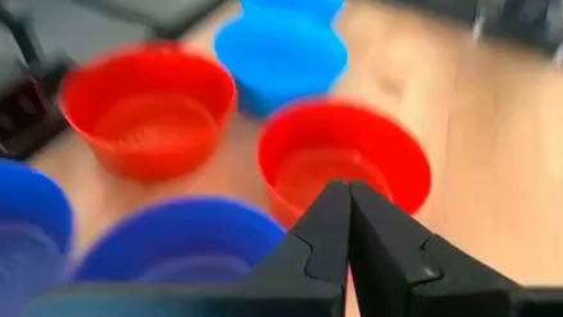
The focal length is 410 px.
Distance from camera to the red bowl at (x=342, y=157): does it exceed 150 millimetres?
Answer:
Yes
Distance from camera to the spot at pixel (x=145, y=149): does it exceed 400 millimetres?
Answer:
No
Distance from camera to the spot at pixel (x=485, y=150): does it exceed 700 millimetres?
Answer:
No
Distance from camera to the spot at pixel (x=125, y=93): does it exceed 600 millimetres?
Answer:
No
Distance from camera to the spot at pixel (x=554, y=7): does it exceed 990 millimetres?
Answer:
No
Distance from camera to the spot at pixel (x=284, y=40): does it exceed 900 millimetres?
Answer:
No
